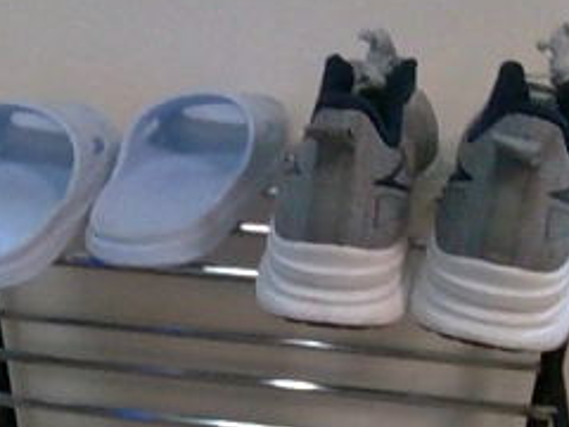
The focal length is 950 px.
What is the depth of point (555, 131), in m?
0.415
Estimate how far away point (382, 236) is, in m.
0.464
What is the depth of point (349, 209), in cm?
45.6
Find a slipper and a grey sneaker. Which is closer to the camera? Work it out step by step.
Slipper: pixel (32, 164), depth ≈ 56.0 cm
Grey sneaker: pixel (337, 247), depth ≈ 46.3 cm
Compare the depths: 46.3 < 56.0
Answer: grey sneaker
